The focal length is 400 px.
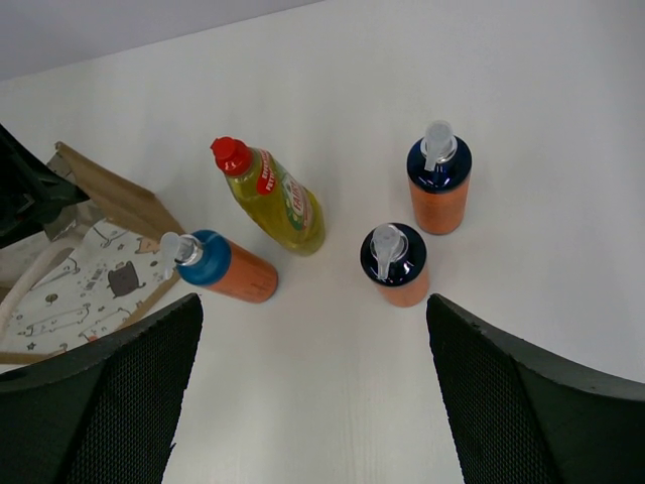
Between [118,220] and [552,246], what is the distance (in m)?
0.461

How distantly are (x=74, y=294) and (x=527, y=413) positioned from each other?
47.9 cm

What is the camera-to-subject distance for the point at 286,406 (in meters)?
0.451

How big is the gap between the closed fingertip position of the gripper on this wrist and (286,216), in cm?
25.5

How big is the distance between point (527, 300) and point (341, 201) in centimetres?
24.1

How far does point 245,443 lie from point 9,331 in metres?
0.279

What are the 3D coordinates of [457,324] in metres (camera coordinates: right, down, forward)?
(0.040, 0.023, 0.116)

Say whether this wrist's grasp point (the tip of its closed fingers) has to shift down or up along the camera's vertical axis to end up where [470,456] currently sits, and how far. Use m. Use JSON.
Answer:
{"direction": "down", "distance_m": 0.037}

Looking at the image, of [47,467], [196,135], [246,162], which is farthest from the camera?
[196,135]

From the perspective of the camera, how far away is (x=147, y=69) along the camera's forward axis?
66.9cm

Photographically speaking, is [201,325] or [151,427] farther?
[201,325]

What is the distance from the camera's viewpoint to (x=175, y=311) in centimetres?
12.1

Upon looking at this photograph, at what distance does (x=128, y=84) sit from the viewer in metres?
0.672

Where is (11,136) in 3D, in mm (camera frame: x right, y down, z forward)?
(-280, -98, 351)

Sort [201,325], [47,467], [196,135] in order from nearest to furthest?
[47,467], [201,325], [196,135]

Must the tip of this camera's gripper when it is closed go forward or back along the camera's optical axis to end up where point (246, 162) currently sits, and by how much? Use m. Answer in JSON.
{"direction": "forward", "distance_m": 0.182}

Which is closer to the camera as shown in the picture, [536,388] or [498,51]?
[536,388]

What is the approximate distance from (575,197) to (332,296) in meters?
0.292

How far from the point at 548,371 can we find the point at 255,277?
14.71 inches

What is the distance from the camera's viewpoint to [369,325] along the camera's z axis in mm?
451

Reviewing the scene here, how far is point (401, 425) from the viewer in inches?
16.26

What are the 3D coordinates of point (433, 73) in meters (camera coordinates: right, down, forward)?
(0.147, -0.226, 0.516)

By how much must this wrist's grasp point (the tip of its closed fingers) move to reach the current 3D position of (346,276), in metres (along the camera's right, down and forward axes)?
(0.032, 0.017, 0.325)

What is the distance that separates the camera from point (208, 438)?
466mm

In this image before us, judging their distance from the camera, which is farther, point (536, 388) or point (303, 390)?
point (303, 390)

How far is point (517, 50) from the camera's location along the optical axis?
49.2 cm

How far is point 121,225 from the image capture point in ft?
1.343
